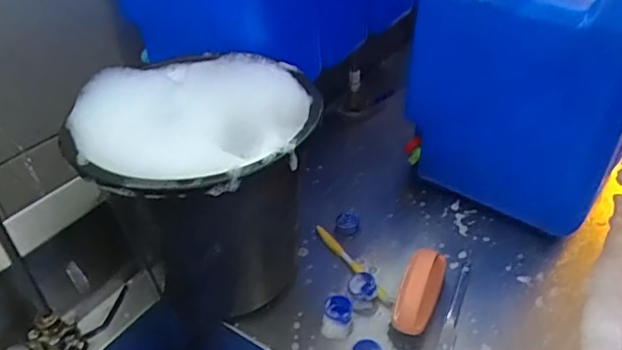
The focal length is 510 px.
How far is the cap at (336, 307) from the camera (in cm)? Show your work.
Edges: (338, 294), (338, 321)
Actual size ≈ 3.8 cm
Size in pixels = 321 - 294 = 27 px
Distance = focal length × actual size / size in pixels = 510 × 3.8 / 27 = 71.8 cm
